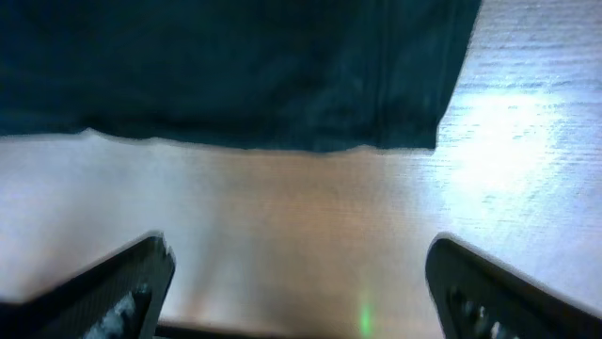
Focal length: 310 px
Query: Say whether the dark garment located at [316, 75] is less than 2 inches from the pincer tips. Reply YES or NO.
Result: NO
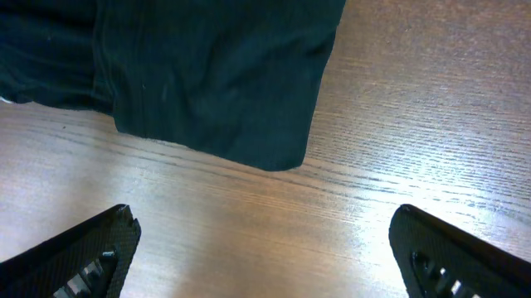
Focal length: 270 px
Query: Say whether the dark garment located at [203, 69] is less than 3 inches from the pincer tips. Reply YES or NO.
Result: NO
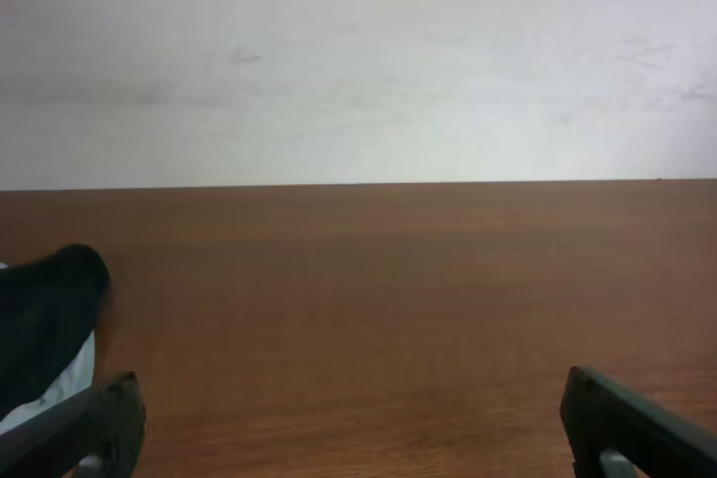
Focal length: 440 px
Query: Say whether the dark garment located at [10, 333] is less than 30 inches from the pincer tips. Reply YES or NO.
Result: YES
